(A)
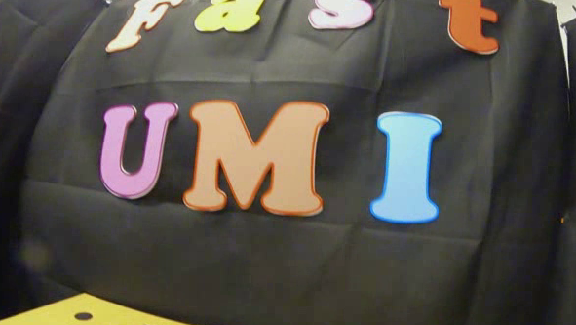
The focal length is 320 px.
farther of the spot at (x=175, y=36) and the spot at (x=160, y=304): the spot at (x=175, y=36)
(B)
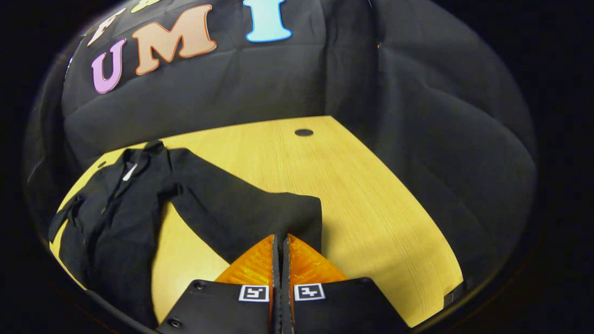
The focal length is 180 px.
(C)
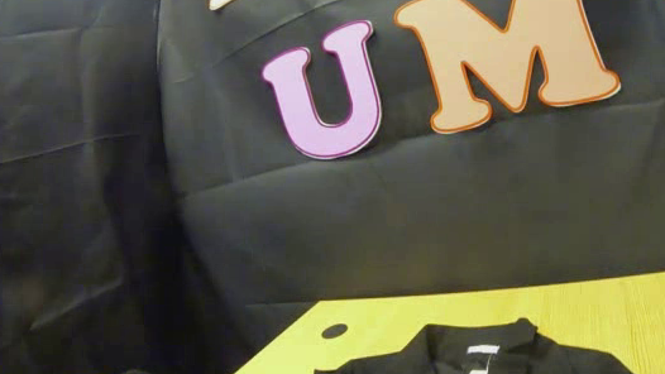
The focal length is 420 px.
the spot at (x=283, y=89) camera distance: 37.7 inches
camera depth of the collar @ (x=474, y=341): 21.2 inches
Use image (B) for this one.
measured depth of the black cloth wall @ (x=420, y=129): 24.3 inches
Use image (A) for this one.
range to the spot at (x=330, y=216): 30.1 inches
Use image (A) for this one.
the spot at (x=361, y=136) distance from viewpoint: 31.4 inches
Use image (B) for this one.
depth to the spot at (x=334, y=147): 18.0 inches
